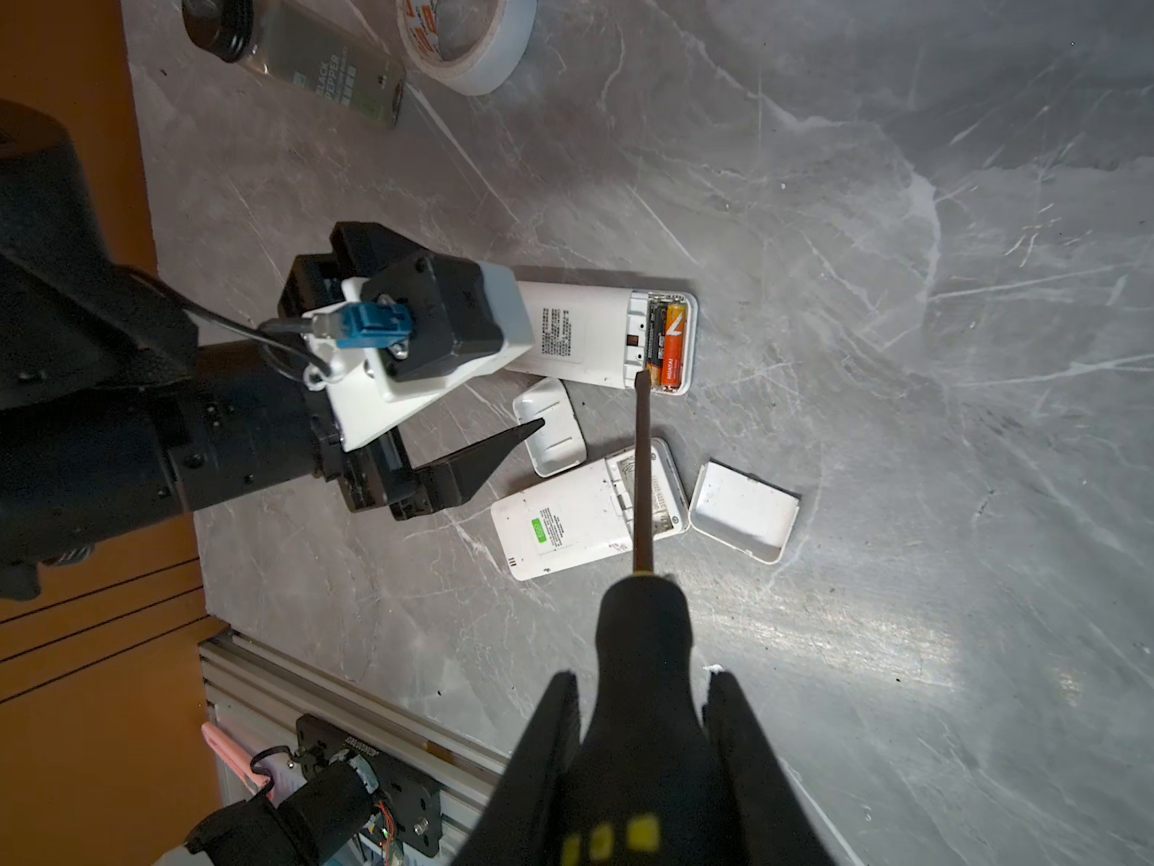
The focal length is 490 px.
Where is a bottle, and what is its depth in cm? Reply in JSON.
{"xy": [277, 37], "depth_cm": 27.4}
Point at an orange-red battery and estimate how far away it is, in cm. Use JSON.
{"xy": [676, 326], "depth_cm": 26.7}
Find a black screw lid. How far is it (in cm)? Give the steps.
Pixel: (219, 31)
Opposite edges: (187, 31), (252, 31)
Size in the image = 252 - 187 = 65 px
Real size ~ 3.7 cm
Distance from the camera = focal length * real size / size in the image = 490 * 3.7 / 65 = 27.9 cm
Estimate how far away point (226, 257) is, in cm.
46.9
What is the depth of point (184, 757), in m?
0.613
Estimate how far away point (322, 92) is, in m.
0.303
